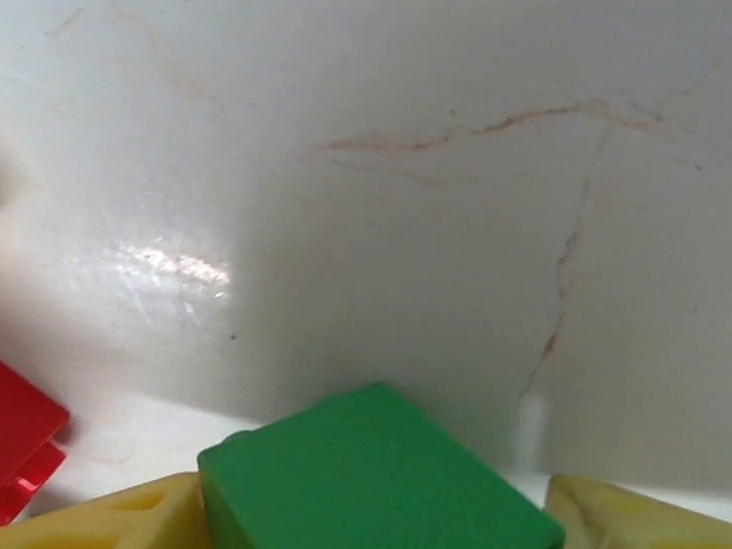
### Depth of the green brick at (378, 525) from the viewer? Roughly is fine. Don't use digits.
Seven centimetres.

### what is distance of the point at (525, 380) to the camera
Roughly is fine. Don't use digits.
Nine centimetres.

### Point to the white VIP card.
Not found.

